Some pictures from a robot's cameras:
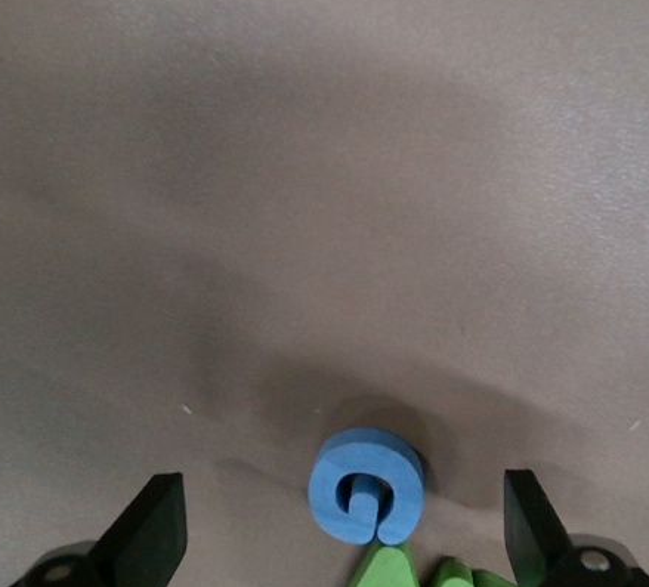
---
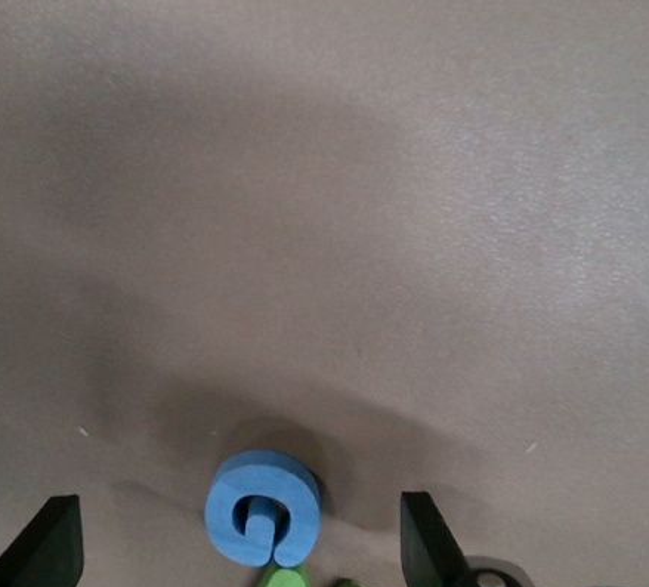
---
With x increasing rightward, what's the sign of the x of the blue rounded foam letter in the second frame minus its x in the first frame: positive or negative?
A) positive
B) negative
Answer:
B)
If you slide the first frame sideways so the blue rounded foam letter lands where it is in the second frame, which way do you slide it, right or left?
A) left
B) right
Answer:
A)
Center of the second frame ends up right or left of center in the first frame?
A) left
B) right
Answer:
B)
